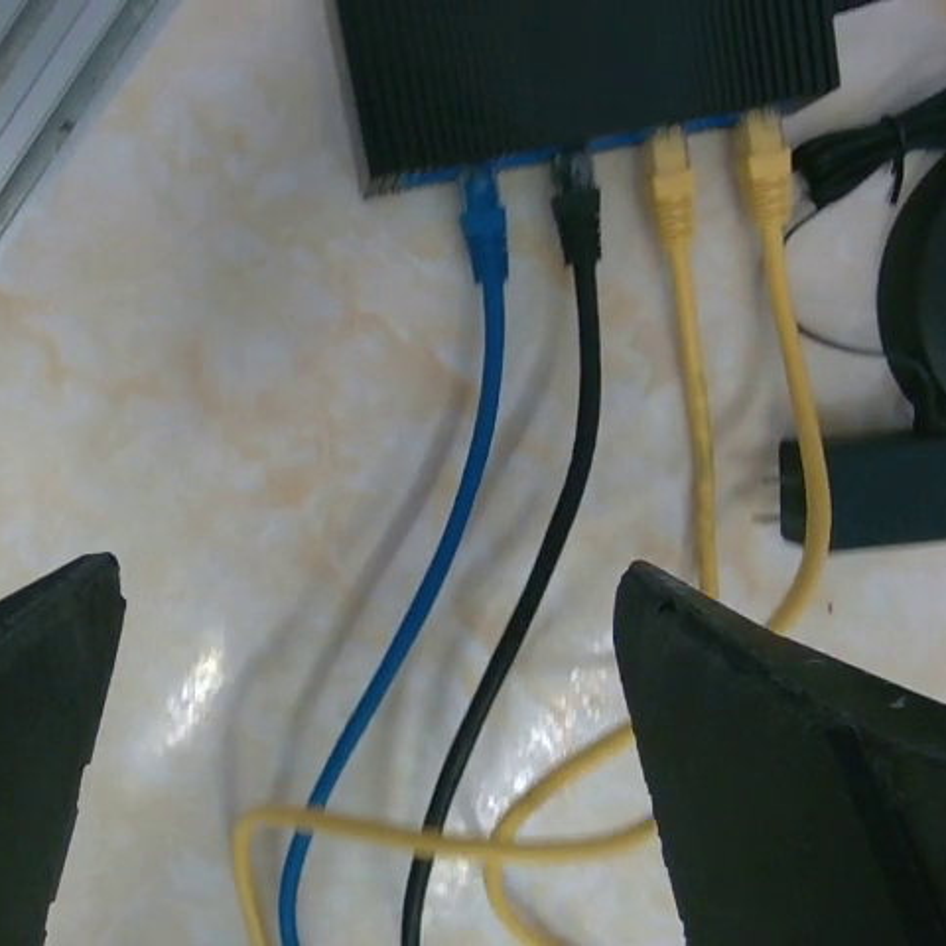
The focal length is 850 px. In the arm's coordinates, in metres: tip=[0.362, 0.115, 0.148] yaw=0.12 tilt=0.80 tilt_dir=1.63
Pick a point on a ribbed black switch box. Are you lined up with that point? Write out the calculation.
Ribbed black switch box: pixel (487, 79)
Going straight down, the gripper lands at: (333, 502)
Gap right in the picture ≈ 0.043 m
Gap up in the picture ≈ 0.125 m
Picture right, in the arm's axes = (cos(yaw), sin(yaw)) = (cos(0.12), sin(0.12)) = (0.993, 0.120)
Picture up, in the arm's axes = (-sin(yaw), cos(yaw)) = (-0.120, 0.993)
Move = gap right * picture right + gap up * picture up = 0.043 * (0.993, 0.120) + 0.125 * (-0.120, 0.993) = (0.028, 0.129) m
Target = tip + move = (0.362, 0.115) + (0.028, 0.129) = (0.390, 0.244) m
Length of the move = sqrt(0.028^2 + 0.129^2) = 0.132 m
Lined up (within 0.02 m)? 0.132 >= 0.02, so no
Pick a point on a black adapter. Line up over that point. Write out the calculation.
Black adapter: pixel (899, 472)
Going straight down, the gripper lands at: (333, 502)
Gap right in the picture ≈ 0.177 m
Gap up in the picture ≈ 0.012 m
Picture right, in the arm's axes = (cos(yaw), sin(yaw)) = (cos(0.12), sin(0.12)) = (0.993, 0.120)
Picture up, in the arm's axes = (-sin(yaw), cos(yaw)) = (-0.120, 0.993)
Move = gap right * picture right + gap up * picture up = 0.177 * (0.993, 0.120) + 0.012 * (-0.120, 0.993) = (0.174, 0.033) m
Target = tip + move = (0.362, 0.115) + (0.174, 0.033) = (0.536, 0.148) m
Length of the move = sqrt(0.174^2 + 0.033^2) = 0.177 m
Lined up already (within 0.02 m)? 0.177 >= 0.02, so no
